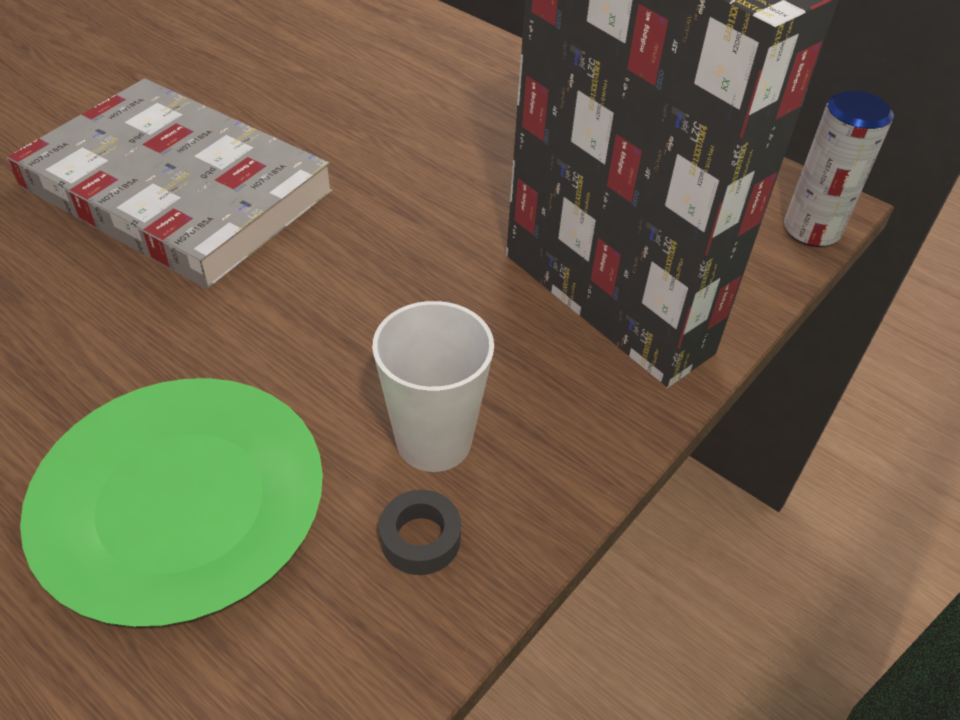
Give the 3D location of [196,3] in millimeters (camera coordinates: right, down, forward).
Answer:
(-343, -431, 1082)

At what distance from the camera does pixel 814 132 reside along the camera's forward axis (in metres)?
1.16

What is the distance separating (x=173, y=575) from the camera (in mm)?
577

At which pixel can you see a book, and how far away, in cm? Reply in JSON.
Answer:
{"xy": [173, 179], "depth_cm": 80.3}

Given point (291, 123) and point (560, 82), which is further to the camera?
point (291, 123)

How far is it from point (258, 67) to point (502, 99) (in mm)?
274

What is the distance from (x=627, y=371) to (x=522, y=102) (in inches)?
8.81

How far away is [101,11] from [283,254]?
1.646 ft

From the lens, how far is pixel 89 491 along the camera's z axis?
61.5 centimetres

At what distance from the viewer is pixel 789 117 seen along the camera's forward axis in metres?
0.55

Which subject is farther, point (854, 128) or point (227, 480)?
point (854, 128)

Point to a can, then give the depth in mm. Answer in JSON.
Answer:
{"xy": [837, 167], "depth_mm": 754}

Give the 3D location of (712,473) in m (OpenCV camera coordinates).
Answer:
(0.436, 0.213, 1.680)

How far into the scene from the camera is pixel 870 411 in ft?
5.88

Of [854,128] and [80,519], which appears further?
[854,128]

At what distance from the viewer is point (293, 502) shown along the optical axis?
0.61 meters

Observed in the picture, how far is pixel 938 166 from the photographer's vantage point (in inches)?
42.38

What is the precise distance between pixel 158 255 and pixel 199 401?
6.90 inches

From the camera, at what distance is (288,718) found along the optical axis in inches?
20.64
